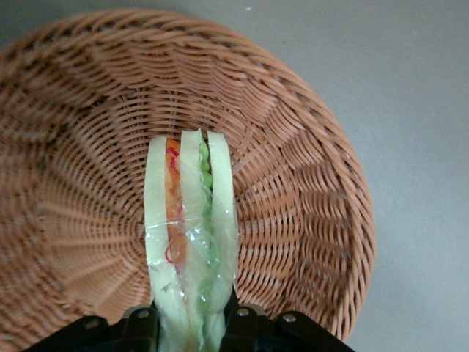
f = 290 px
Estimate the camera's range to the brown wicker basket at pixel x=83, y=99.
Roughly 19.2 cm.
